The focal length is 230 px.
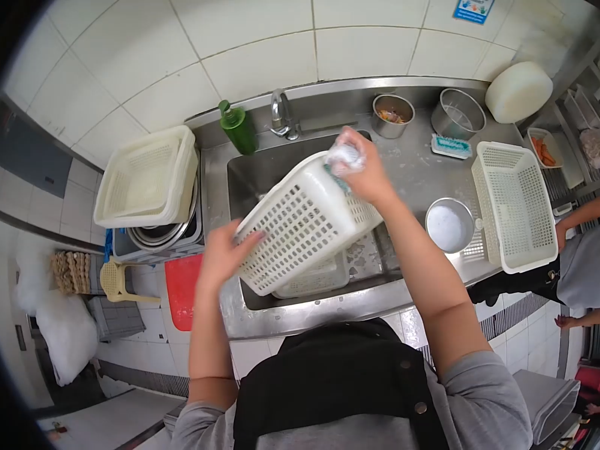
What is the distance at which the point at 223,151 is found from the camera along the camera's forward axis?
78.3 centimetres

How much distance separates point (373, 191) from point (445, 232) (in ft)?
1.253

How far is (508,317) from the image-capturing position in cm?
119.0

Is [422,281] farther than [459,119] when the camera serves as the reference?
No

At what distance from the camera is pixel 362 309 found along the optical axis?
2.022ft

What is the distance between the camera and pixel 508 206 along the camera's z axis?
587 millimetres

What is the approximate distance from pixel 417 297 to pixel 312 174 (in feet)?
0.880

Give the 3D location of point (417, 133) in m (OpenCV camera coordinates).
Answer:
(0.416, -0.332, 0.708)

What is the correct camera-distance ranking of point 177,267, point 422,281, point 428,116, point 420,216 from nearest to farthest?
point 422,281
point 420,216
point 428,116
point 177,267

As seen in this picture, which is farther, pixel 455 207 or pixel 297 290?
pixel 297 290

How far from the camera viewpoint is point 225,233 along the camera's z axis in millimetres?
380

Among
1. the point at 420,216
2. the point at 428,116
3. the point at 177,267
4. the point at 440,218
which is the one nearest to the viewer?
the point at 440,218

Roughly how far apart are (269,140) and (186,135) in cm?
28.8

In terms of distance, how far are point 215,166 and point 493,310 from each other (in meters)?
1.966

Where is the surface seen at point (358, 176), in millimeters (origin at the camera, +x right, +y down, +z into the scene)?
(82, -70, 316)

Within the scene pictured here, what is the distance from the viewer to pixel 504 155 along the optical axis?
0.559m

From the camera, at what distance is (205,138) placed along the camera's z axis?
0.781m

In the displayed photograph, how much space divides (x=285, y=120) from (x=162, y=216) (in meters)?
0.460

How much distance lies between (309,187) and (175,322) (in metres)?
1.040

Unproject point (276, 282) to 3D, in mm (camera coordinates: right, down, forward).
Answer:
(-46, 109, 427)

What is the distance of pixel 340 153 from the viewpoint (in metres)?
0.318

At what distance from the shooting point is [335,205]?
0.334m

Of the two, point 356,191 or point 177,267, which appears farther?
point 177,267
